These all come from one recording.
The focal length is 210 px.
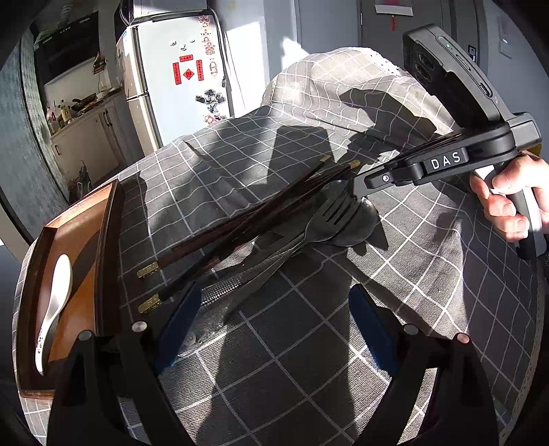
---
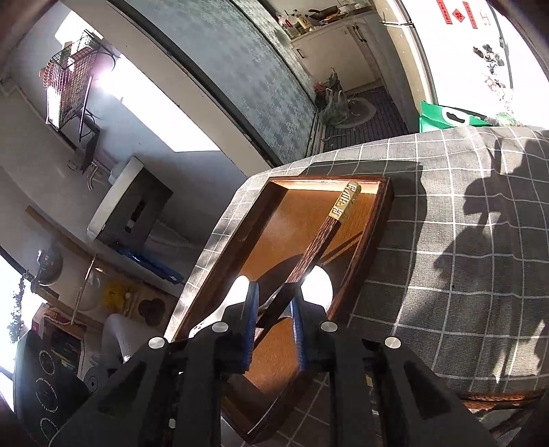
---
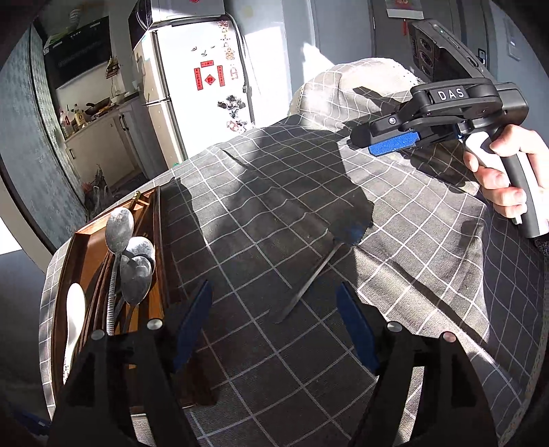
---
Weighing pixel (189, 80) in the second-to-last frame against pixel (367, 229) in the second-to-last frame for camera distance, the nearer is pixel (367, 229) in the second-to-last frame.
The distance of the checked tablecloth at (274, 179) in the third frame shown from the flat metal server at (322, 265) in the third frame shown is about 15.3 centimetres.
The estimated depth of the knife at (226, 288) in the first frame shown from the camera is 14.8 centimetres.
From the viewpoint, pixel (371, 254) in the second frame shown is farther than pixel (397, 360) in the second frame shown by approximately 11.3 centimetres.
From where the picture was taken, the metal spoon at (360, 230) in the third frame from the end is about 16.8 centimetres away.
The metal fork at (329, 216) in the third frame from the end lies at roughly 18.0 centimetres from the camera.
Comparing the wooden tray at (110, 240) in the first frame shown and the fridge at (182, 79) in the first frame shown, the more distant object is the fridge.
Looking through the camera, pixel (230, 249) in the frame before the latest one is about 27.2 centimetres away.
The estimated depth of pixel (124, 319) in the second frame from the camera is 63.6 centimetres.
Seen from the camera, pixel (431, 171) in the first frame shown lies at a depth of 10.0 centimetres.
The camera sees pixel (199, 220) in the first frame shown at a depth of 19.9 centimetres.
